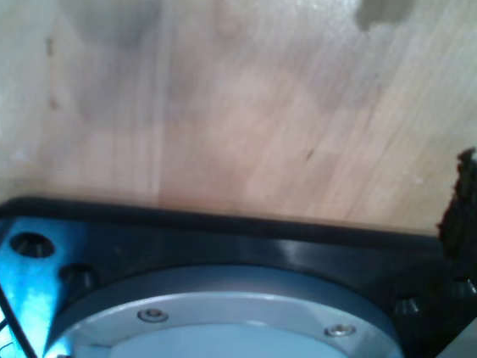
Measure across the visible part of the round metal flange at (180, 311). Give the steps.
Physical size: about 9.1 cm
Edges: (66, 311), (381, 311)
Size in pixels = 381 - 66 = 315 px
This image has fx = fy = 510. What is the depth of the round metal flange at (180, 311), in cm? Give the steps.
Distance from the camera = focal length * physical size / size in pixels = 510 * 9.1 / 315 = 14.7 cm
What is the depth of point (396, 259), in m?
0.139
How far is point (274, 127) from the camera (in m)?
0.115
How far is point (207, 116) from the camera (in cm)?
11.3
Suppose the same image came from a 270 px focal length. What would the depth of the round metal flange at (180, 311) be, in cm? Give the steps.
Distance from the camera = focal length * physical size / size in pixels = 270 * 9.1 / 315 = 7.8 cm
